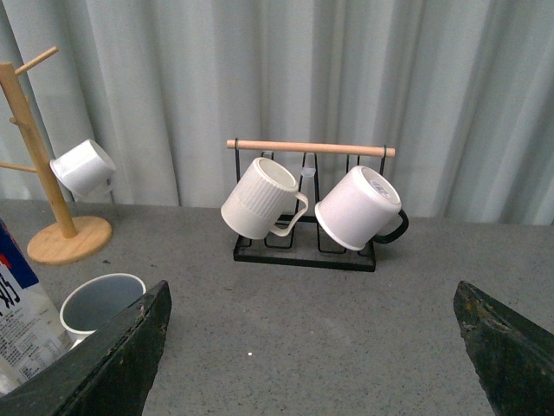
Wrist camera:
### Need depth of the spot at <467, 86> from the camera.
54.8 cm

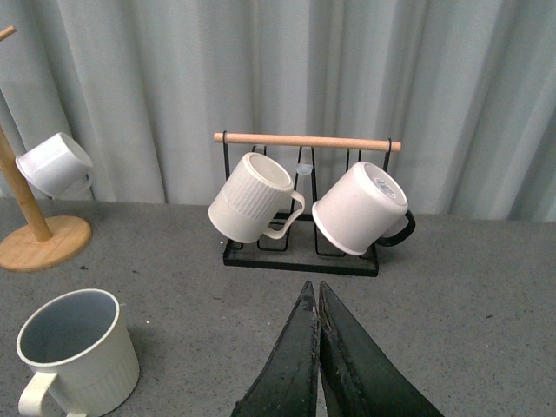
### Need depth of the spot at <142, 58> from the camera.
53.0 cm

